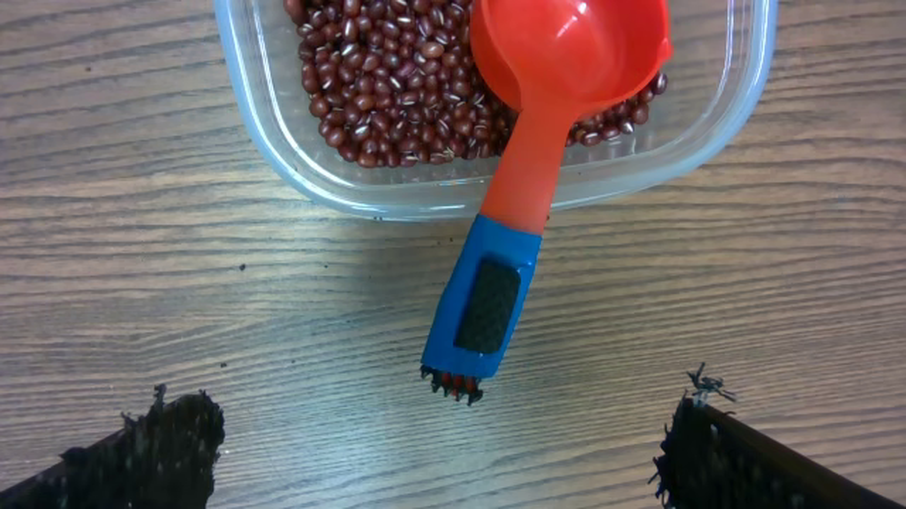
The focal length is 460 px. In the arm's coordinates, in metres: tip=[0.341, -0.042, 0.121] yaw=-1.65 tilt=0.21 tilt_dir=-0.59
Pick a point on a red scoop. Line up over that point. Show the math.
Red scoop: at (568, 57)
Going straight down, the gripper lands at: (435, 343)
Error right in the picture ≈ 0.043 m
Error up in the picture ≈ 0.082 m
Picture right, in the arm's axes = (cos(yaw), sin(yaw)) = (cos(-1.65), sin(-1.65)) = (-0.079, -0.997)
Picture up, in the arm's axes = (-sin(yaw), cos(yaw)) = (0.997, -0.079)
Move = error right × picture right + error up × picture up = 0.043 × (-0.079, -0.997) + 0.082 × (0.997, -0.079) = (0.078, -0.049) m
Target = tip + move = (0.341, -0.042) + (0.078, -0.049) = (0.419, -0.091) m
Length of the move = √(0.078² + (-0.049)²) = 0.092 m
Lined up already (within 0.02 m)? 0.092 ≥ 0.02, so no
